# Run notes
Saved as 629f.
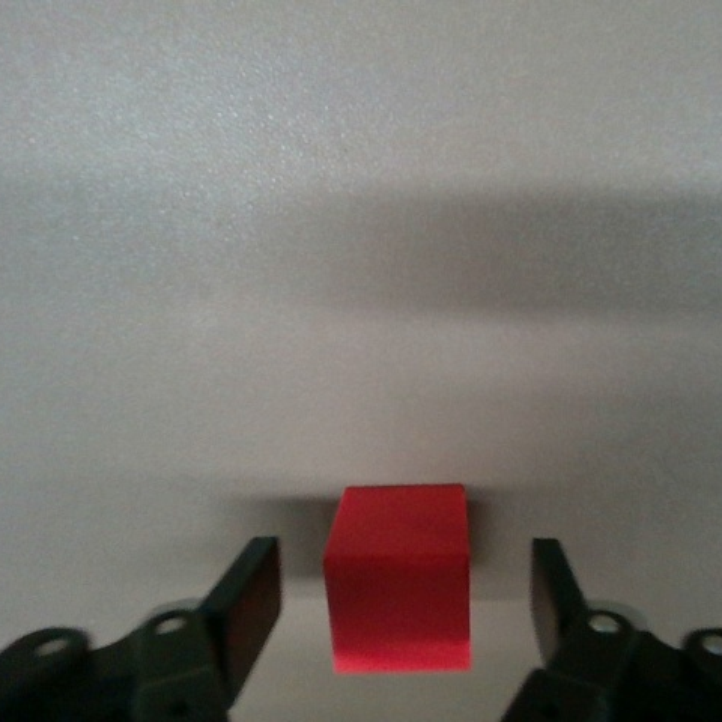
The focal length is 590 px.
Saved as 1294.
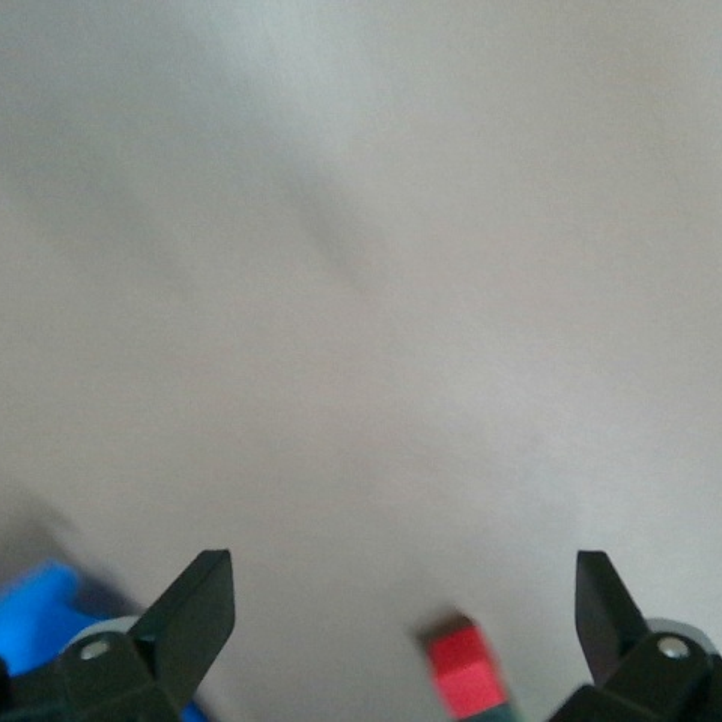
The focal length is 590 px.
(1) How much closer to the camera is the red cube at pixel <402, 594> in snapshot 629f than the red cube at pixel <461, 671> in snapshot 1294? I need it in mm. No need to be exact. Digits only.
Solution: 220
